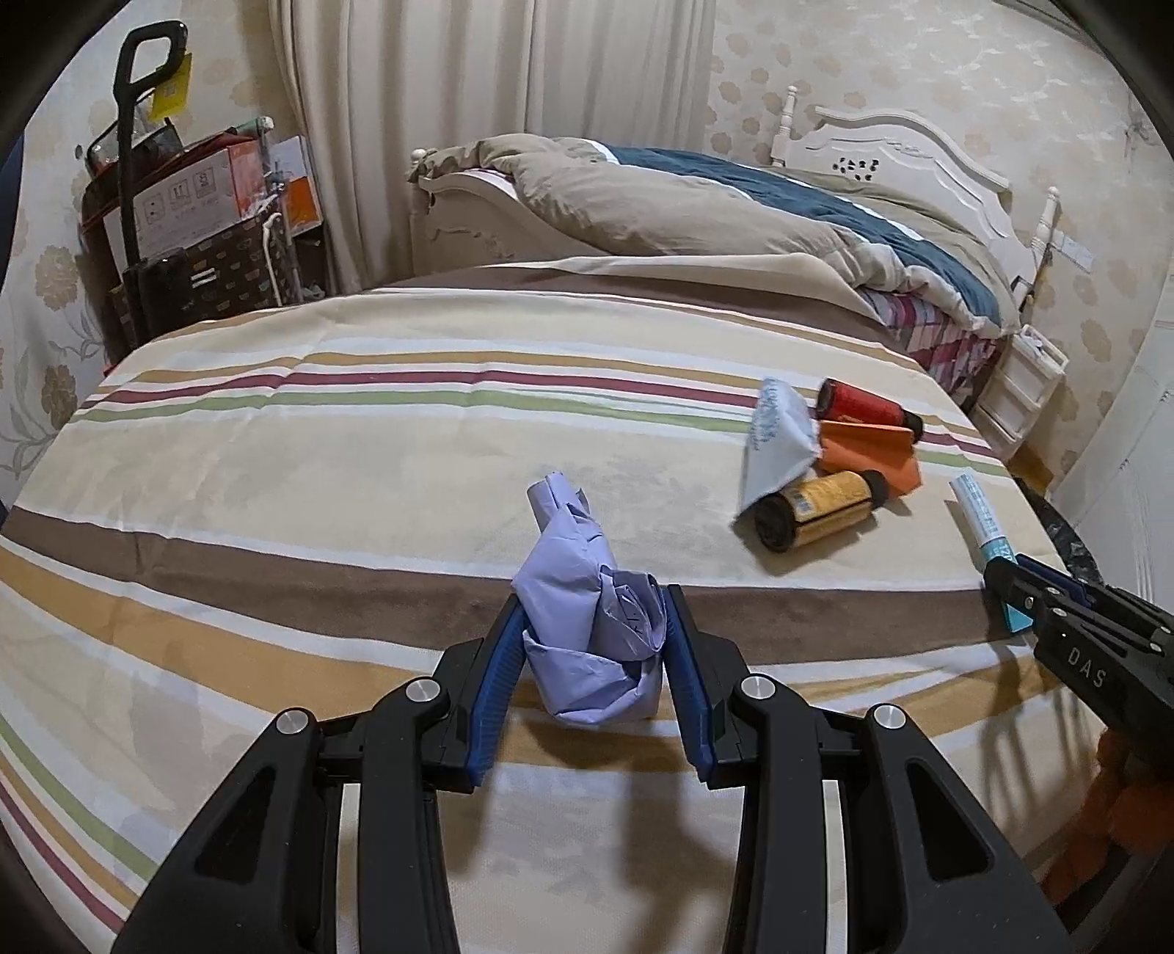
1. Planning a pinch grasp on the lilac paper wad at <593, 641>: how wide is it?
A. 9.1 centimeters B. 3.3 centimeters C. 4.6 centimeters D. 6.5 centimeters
B.
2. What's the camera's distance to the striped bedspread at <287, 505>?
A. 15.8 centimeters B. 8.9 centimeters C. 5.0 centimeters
A.
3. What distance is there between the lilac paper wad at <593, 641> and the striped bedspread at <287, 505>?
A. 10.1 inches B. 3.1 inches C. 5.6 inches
C.
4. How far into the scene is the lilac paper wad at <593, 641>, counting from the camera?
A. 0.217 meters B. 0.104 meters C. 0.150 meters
B.
